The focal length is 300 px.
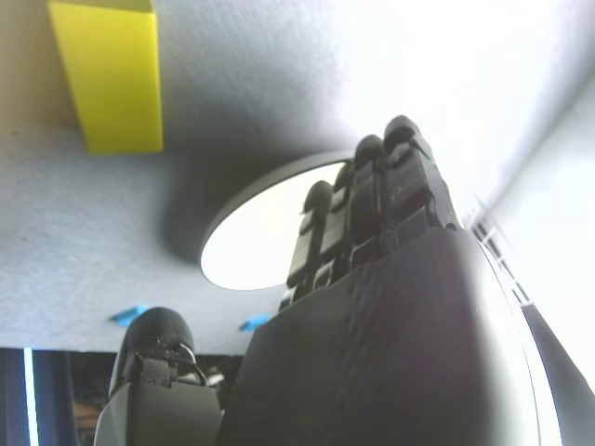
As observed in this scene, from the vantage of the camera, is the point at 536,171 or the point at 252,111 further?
the point at 536,171

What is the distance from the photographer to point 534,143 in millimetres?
388

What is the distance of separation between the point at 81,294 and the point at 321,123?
22.3 cm

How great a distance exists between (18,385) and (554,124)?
0.797m

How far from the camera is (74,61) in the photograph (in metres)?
0.094

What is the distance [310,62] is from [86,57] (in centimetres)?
9.8

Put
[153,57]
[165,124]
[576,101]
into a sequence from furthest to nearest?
1. [576,101]
2. [165,124]
3. [153,57]

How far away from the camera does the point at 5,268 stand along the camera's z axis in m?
0.174

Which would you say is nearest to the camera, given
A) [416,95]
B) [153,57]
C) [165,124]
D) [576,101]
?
[153,57]

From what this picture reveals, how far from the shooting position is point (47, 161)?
0.435 feet

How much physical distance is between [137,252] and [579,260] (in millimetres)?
563

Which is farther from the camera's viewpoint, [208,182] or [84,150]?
[208,182]

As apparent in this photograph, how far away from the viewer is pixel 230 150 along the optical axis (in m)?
0.181

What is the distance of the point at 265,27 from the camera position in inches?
5.24

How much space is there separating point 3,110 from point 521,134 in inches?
16.85

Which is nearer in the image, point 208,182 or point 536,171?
point 208,182

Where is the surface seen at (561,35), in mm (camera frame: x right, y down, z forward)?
(190, -158, 233)

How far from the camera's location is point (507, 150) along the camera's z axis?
367 millimetres

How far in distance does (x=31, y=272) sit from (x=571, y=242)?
606mm

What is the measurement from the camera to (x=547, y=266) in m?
0.510

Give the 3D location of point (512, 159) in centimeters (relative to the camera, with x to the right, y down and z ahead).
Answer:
(25.5, -10.2, 40.0)

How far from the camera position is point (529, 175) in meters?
0.451

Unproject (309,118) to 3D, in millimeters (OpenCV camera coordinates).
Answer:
(-6, -73, 187)
